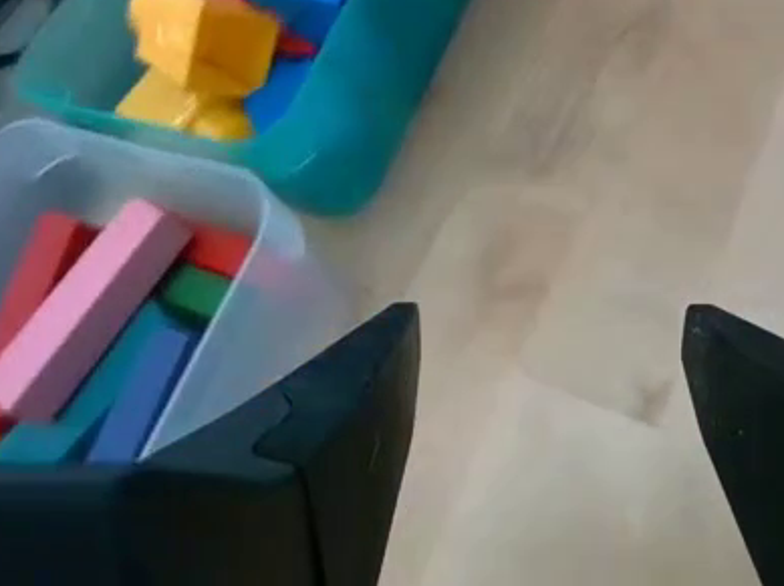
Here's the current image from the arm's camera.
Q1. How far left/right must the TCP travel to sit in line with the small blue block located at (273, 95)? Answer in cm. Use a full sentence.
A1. The arm's lateral step to align the jaws with the small blue block located at (273, 95) is 9.3 centimeters left.

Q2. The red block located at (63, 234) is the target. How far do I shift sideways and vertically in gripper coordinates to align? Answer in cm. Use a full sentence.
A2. In the end effector's frame, pointing the fingers straight at the red block located at (63, 234) calls for a shift of 16.0 centimeters left and 2.3 centimeters down.

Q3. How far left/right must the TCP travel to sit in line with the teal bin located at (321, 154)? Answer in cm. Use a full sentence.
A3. The arm's lateral step to align the jaws with the teal bin located at (321, 154) is 6.7 centimeters left.

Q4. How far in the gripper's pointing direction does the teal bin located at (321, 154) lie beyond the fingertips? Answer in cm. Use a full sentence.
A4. Counting only the direction the gripper points, the teal bin located at (321, 154) is ahead of the jaw tips by 11.6 centimeters.

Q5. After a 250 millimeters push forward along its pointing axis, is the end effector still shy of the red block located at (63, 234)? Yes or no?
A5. no

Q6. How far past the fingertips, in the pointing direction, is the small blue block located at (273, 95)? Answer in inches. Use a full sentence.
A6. Projected onto the approach axis, the distance from the fingertips to the small blue block located at (273, 95) comes to 6.0 inches.

